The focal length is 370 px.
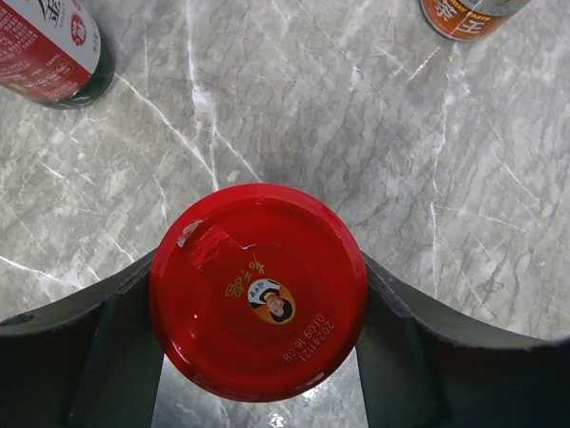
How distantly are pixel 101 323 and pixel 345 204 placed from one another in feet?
0.617

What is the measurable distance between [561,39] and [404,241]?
0.589ft

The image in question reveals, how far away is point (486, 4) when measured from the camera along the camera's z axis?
0.208 meters

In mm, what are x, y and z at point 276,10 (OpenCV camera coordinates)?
(-6, -136, 247)

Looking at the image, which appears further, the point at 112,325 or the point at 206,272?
the point at 206,272

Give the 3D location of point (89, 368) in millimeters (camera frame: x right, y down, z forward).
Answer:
(-40, 32, 75)

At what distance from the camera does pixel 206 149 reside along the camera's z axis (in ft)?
0.797

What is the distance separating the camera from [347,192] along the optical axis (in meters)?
0.248

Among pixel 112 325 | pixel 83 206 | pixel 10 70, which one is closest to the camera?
pixel 112 325

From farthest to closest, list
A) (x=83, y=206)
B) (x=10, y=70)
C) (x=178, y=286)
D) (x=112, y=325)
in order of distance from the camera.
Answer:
(x=83, y=206) > (x=10, y=70) > (x=178, y=286) > (x=112, y=325)

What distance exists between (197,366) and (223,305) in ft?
0.061

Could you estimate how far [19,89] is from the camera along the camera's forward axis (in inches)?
7.55

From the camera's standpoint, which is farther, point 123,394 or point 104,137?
point 104,137

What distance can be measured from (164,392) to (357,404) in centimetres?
12.8

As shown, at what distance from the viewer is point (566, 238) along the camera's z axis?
0.255 m

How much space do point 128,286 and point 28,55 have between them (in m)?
0.140

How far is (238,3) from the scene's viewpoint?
0.804 feet

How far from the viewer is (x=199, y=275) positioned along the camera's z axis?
0.351ft

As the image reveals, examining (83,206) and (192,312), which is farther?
(83,206)

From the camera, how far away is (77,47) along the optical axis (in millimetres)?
191

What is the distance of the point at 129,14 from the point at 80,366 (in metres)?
0.243

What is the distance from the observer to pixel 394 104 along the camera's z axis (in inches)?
9.84

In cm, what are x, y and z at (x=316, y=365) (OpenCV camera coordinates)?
(0.9, 4.4, 10.7)
